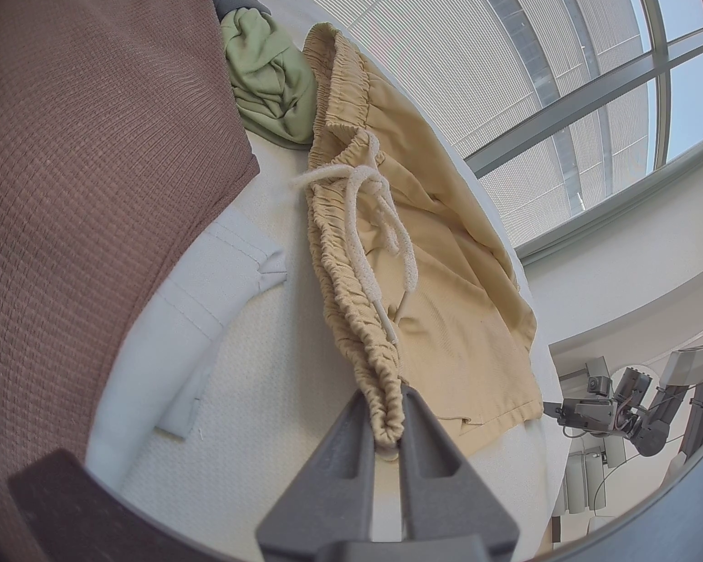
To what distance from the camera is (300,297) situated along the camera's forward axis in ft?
0.374

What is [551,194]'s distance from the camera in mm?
1244

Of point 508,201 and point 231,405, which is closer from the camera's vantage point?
point 231,405

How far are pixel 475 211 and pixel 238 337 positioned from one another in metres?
0.207

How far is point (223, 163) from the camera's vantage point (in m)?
0.092

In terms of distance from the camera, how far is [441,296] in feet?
0.659

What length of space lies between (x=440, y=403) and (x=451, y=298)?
105mm

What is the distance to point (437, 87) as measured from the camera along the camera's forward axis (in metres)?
0.900

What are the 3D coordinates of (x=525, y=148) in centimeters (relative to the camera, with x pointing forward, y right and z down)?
(98.5, 96.4, -74.8)

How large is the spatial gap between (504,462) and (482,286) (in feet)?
0.661

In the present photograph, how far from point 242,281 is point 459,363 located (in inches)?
6.67

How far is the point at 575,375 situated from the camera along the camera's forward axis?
1.499 meters

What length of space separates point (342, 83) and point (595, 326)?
86.54 inches

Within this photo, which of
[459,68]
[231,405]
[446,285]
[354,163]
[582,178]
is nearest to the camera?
[231,405]

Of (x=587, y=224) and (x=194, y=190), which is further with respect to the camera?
(x=587, y=224)

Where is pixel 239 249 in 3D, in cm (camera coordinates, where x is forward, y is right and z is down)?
(9.0, -4.5, -1.2)

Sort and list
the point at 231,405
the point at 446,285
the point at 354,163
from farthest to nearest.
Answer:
the point at 446,285 > the point at 354,163 > the point at 231,405

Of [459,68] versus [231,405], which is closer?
[231,405]

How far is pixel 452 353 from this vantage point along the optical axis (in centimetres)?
17.5

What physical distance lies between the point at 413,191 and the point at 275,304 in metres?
0.131

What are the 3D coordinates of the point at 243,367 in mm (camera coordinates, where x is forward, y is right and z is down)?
(84, -41, 33)

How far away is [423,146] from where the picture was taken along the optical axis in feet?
0.507

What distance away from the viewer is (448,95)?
924 mm
